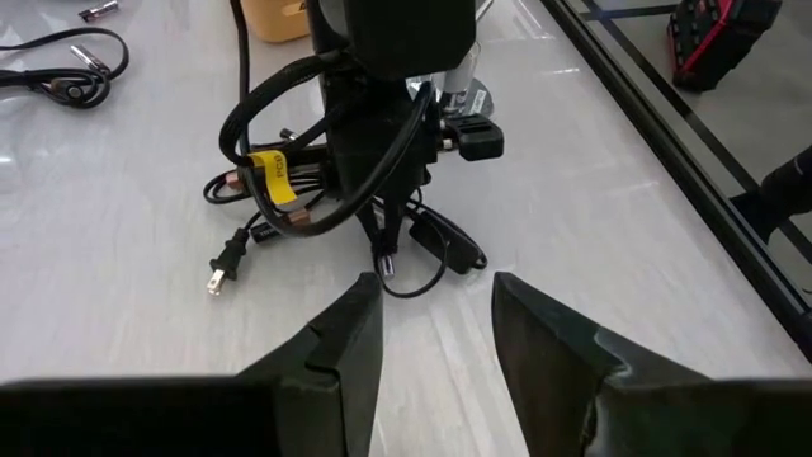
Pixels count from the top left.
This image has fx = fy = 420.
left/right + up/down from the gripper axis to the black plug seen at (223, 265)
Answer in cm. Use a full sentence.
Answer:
The in-plane displacement from the gripper axis to the black plug seen at (223, 265) amounts to 15.0cm left and 8.3cm down.
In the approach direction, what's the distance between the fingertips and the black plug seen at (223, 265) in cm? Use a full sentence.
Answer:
Only counting the approach direction, the black plug seen at (223, 265) is forward of the fingertip plane by 19.1cm.
